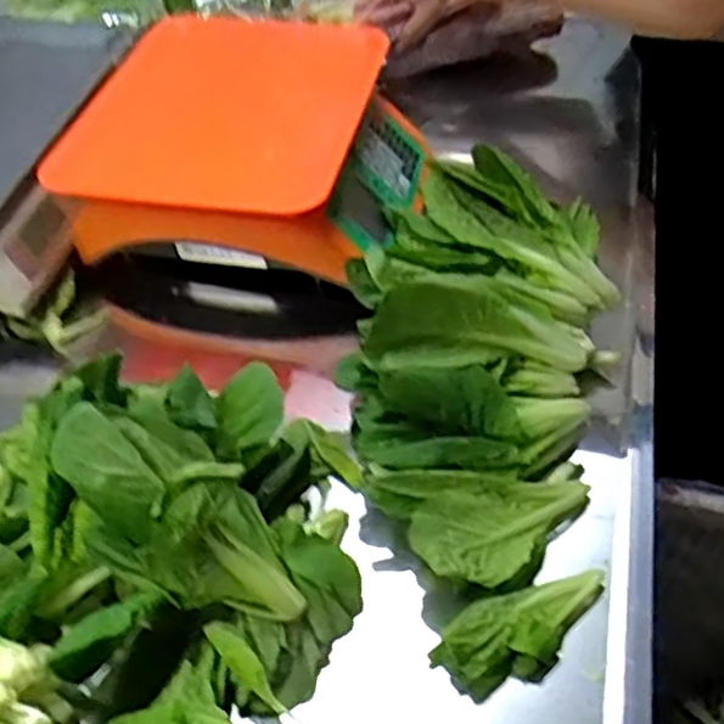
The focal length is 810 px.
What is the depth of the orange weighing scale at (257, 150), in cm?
71.8
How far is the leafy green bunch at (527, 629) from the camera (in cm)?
52.8
